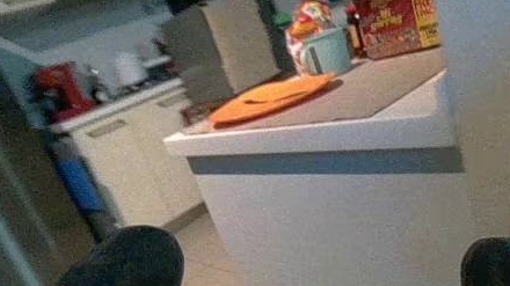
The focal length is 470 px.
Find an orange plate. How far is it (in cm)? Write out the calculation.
Location: (267, 99)
Opposite edges: (209, 118), (334, 76)
Apparent size = sqrt((334 - 209)^2 + (118 - 76)^2) = 132 px
Physical size ≈ 21.4 cm
Distance from the camera = focal length * physical size / apparent size = 470 * 21.4 / 132 = 76.2 cm
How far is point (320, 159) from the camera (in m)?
0.59
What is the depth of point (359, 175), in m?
0.56
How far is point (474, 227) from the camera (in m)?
0.48
